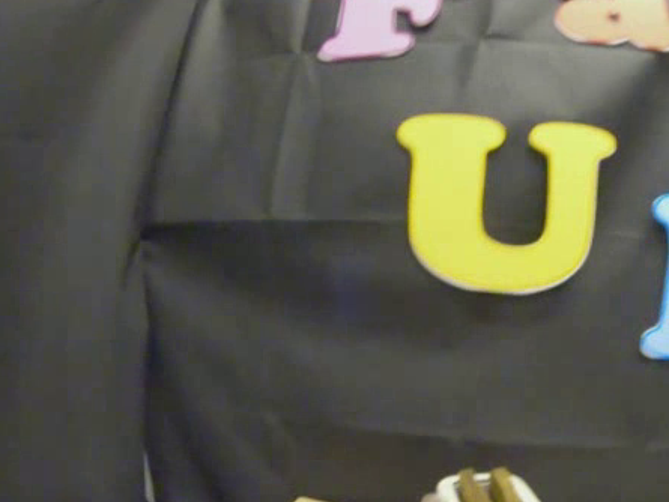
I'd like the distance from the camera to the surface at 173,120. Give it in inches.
38.3 in
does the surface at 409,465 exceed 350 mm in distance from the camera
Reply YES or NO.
YES
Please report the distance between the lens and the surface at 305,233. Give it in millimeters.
861 mm
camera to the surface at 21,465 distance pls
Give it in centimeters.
64.0 cm
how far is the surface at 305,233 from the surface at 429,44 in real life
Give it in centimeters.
47.2 cm
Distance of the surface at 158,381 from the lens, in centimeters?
93.3 cm
